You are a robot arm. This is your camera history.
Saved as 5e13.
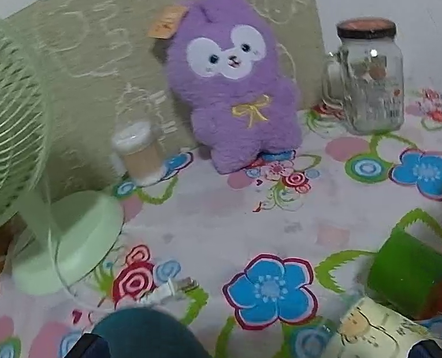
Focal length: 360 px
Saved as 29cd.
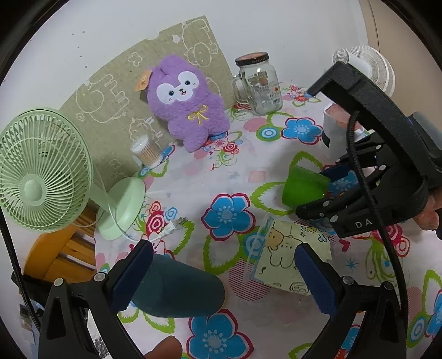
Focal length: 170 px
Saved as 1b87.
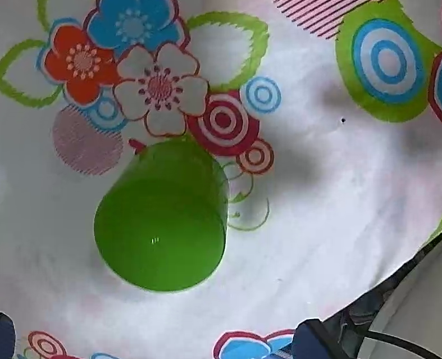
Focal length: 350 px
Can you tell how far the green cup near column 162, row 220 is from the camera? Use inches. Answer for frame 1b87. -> 5 in
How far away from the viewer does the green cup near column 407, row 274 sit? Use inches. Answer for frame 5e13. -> 8 in
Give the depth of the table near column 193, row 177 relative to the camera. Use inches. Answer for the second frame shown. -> 13 in
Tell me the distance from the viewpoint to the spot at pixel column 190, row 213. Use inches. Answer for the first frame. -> 16 in
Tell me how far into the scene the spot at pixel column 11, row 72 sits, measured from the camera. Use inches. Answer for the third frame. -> 6 in
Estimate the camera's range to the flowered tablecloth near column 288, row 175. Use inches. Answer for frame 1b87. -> 6 in
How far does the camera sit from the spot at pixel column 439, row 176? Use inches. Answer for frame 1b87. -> 6 in
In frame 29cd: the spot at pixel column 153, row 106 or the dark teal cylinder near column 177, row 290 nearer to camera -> the dark teal cylinder near column 177, row 290
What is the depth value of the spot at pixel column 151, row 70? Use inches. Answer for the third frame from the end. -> 18 in
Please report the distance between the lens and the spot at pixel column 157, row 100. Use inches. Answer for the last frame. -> 6 in
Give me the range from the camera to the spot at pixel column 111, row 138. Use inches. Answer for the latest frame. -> 6 in
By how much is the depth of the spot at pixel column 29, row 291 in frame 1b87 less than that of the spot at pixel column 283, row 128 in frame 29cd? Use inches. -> 5 in
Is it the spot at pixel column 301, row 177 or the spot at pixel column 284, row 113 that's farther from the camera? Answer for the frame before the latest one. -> the spot at pixel column 284, row 113
